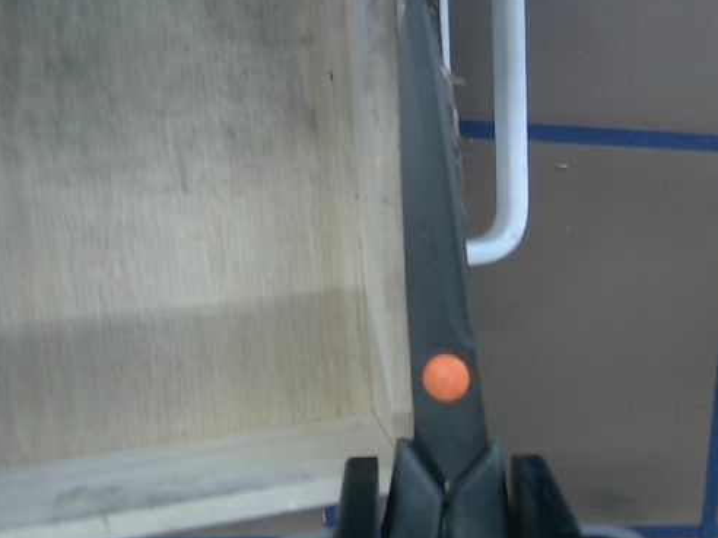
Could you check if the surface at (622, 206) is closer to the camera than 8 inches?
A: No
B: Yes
A
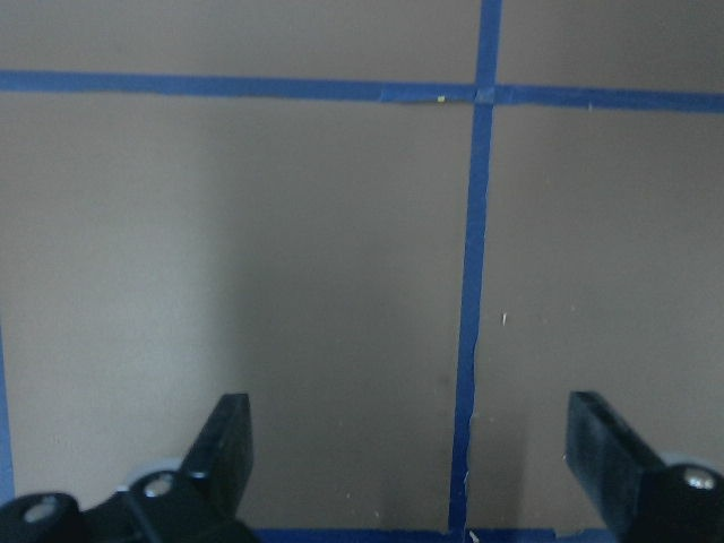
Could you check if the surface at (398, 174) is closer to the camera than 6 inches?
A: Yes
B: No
B
